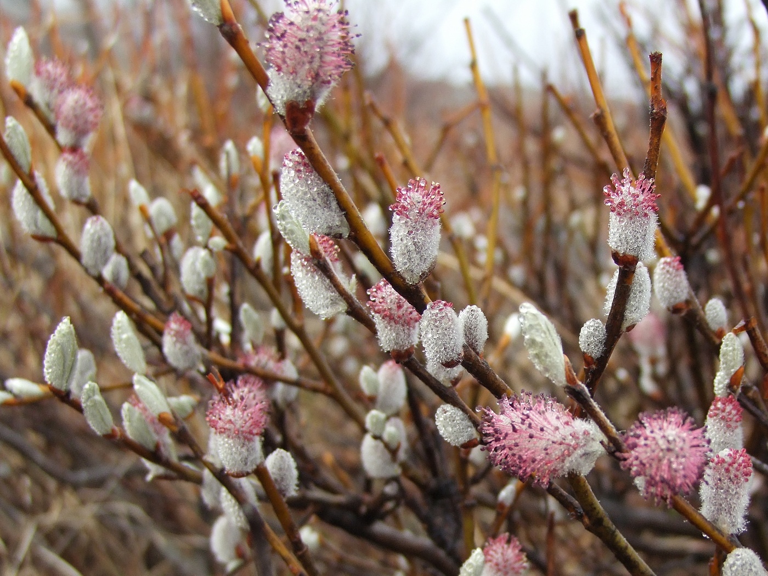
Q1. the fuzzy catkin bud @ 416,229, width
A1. 0.01 m

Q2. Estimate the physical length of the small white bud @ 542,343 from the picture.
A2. 0.02 m

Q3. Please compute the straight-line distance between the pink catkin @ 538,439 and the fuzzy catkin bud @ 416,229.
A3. 0.05 m

